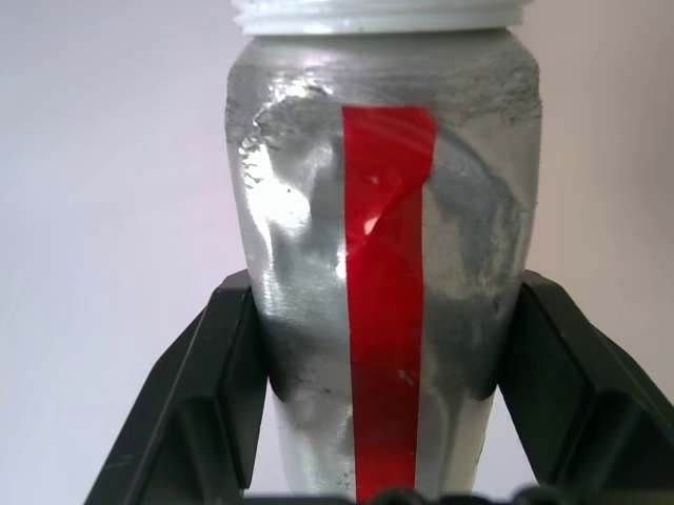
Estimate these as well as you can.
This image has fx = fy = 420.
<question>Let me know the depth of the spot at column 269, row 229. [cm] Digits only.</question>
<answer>6.5</answer>
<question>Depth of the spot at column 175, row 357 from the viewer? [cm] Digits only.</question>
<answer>6.5</answer>
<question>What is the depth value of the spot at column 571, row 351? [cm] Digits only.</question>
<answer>6.3</answer>
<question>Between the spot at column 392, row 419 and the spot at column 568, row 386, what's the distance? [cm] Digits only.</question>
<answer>2.9</answer>
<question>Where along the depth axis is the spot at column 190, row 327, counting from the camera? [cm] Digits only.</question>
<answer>7.2</answer>
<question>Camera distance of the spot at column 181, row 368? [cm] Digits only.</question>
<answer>6.3</answer>
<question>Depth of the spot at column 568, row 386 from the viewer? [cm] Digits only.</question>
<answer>6.3</answer>
